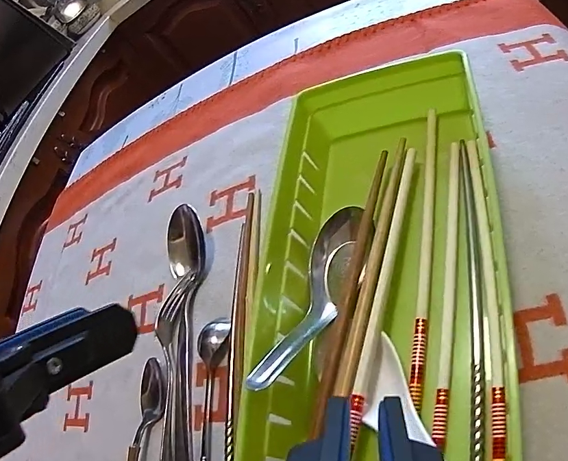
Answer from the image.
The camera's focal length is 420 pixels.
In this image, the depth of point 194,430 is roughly 0.24 m.
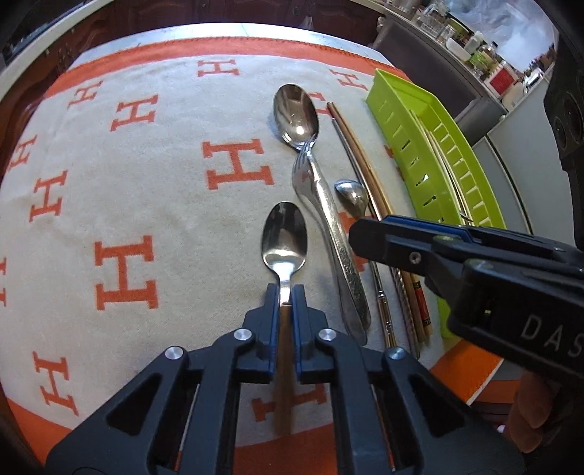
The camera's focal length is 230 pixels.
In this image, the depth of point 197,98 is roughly 0.18 m.
